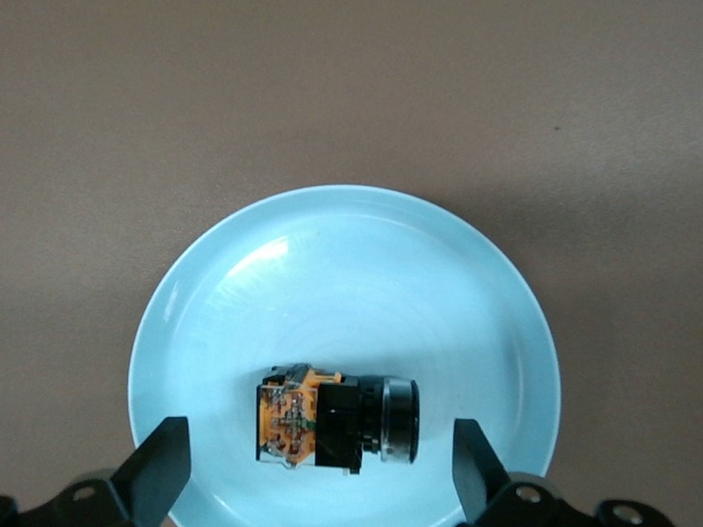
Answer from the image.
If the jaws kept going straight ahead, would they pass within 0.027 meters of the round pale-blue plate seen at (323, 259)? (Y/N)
N.

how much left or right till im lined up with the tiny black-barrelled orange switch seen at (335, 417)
Right 0.005 meters.

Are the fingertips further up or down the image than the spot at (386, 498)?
Up.

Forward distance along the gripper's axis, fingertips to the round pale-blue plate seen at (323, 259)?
0.041 meters.

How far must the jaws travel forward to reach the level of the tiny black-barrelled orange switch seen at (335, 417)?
0.017 meters.

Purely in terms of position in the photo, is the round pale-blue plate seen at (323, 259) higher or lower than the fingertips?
Higher.

